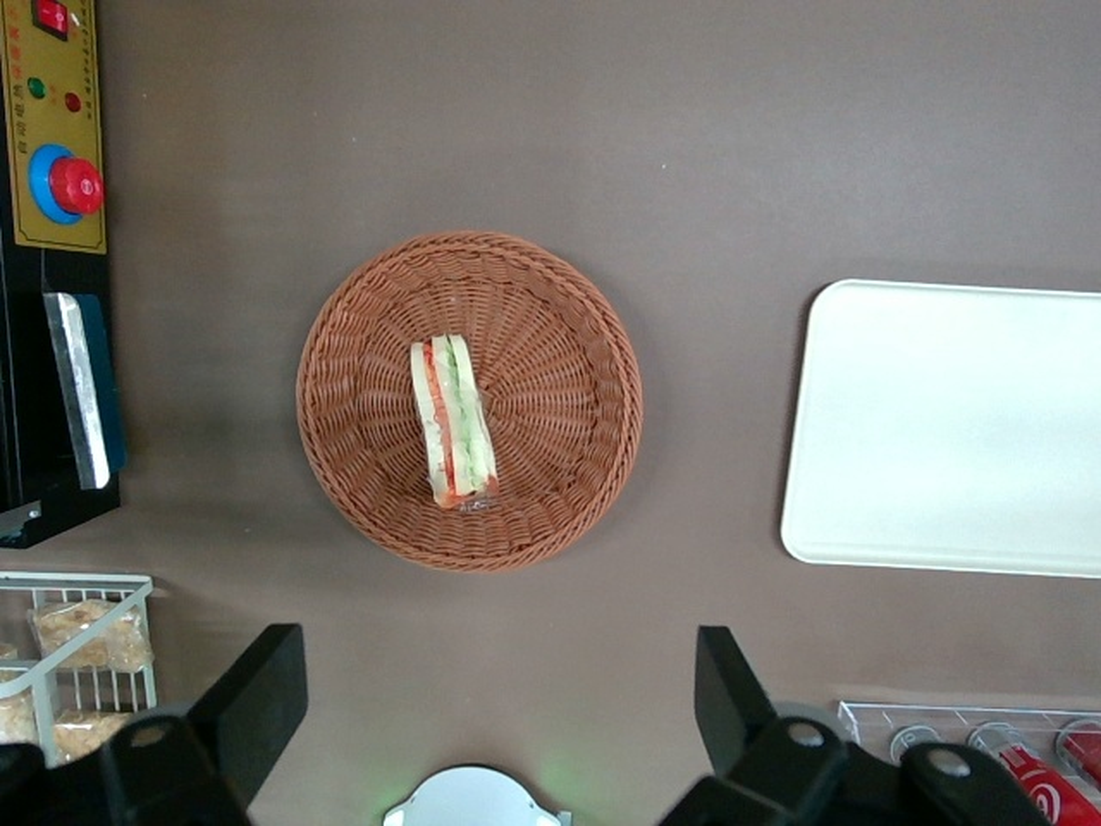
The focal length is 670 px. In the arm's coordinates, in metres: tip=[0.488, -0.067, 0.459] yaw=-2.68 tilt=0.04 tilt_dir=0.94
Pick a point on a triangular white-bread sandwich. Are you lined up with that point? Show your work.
Triangular white-bread sandwich: at (449, 403)
Where the gripper would land: (555, 389)
Error right in the image ≈ -0.085 m
Error up in the image ≈ -0.002 m
Image right, in the arm's axes = (cos(yaw), sin(yaw)) = (cos(-2.68), sin(-2.68)) = (-0.895, -0.445)
Image up, in the arm's axes = (-sin(yaw), cos(yaw)) = (0.445, -0.895)
Move = error right · image right + error up · image up = -0.085 · (-0.895, -0.445) + (-0.002) · (0.445, -0.895) = (0.075, 0.040) m
New position = tip + move = (0.488, -0.067) + (0.075, 0.040) = (0.563, -0.027) m
Length of the move = √(0.075² + 0.040²) = 0.085 m
Lined up (within 0.02 m)? 0.085 ≥ 0.02, so no
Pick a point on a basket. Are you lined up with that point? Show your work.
Basket: at (556, 369)
Where the gripper would land: (555, 389)
Error right in the image ≈ 0.001 m
Error up in the image ≈ 0.018 m
Image right, in the arm's axes = (cos(yaw), sin(yaw)) = (cos(-2.68), sin(-2.68)) = (-0.895, -0.445)
Image up, in the arm's axes = (-sin(yaw), cos(yaw)) = (0.445, -0.895)
Move = error right · image right + error up · image up = 0.001 · (-0.895, -0.445) + 0.018 · (0.445, -0.895) = (0.007, -0.017) m
New position = tip + move = (0.488, -0.067) + (0.007, -0.017) = (0.495, -0.084) m
Length of the move = √(0.007² + (-0.017)²) = 0.018 m
Lined up (within 0.02 m)? 0.018 < 0.02, so yes
